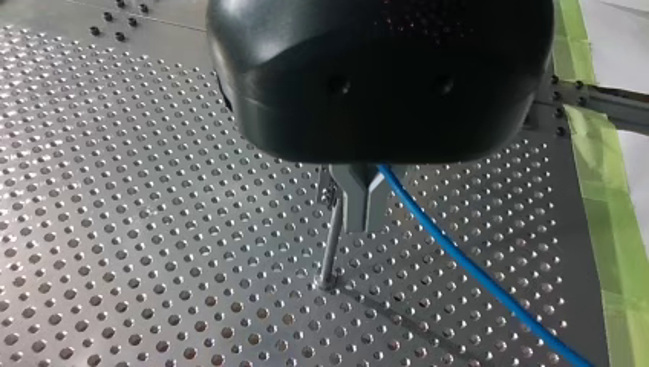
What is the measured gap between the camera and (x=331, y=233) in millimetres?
317

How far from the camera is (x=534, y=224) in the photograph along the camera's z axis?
0.426 m

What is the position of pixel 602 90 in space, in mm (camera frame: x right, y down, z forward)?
(329, -129, 563)

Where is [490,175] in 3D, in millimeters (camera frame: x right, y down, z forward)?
(158, -23, 458)

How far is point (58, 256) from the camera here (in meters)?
0.362

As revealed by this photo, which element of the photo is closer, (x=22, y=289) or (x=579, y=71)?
(x=22, y=289)

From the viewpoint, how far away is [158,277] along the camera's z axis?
359mm

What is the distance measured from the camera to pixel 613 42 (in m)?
0.621

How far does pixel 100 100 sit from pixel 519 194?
424 millimetres

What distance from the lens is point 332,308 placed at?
35.8 cm

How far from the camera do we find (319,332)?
1.133 feet

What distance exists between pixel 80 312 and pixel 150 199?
0.351 ft

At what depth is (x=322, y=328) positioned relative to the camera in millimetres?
348

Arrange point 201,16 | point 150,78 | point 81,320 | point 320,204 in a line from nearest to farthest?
1. point 81,320
2. point 320,204
3. point 150,78
4. point 201,16

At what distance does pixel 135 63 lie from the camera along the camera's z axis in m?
0.504

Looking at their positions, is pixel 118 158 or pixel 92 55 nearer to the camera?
pixel 118 158

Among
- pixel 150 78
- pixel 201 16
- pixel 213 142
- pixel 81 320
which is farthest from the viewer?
pixel 201 16

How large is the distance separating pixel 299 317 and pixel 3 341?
0.206 metres

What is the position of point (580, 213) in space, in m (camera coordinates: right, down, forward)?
(0.236, 0.014, 0.440)

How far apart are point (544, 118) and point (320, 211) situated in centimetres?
28.4

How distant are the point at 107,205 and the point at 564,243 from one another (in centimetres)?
39.8

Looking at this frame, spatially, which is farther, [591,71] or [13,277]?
[591,71]

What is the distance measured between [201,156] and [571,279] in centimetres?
34.4
